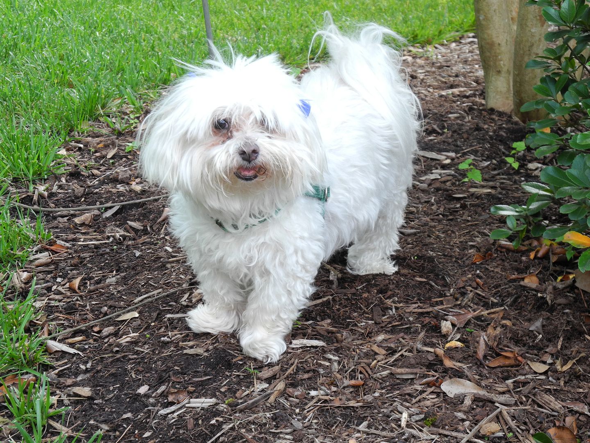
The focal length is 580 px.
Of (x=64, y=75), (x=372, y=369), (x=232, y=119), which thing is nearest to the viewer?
(x=232, y=119)

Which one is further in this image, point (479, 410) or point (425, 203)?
point (425, 203)

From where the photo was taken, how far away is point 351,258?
3.47 m

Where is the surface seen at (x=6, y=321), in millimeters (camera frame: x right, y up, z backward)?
(-1304, -453, -2637)

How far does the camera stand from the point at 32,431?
2.30 metres

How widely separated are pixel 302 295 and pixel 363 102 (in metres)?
1.03

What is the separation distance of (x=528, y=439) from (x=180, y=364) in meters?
1.50

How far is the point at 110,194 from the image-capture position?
3.96 meters

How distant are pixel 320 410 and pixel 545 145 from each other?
67.2 inches

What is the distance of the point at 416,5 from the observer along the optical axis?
281 inches

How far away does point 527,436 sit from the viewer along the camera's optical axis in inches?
89.4

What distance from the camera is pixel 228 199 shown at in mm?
2316

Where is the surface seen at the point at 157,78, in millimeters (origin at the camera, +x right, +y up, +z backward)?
(-1135, 1172, -4797)

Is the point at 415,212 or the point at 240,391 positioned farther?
the point at 415,212

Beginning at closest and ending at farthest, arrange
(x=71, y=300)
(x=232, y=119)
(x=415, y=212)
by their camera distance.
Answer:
(x=232, y=119) < (x=71, y=300) < (x=415, y=212)

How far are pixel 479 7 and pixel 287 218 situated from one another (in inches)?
112

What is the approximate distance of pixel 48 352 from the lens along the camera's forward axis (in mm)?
2736

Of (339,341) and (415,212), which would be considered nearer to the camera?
(339,341)

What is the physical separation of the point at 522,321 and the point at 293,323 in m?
1.12

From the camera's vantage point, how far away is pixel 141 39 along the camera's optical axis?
5.43 m

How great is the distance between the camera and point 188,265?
3.38 metres

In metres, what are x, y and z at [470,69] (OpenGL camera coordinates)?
(1.73, 1.50, -5.75)

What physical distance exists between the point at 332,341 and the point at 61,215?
2003mm
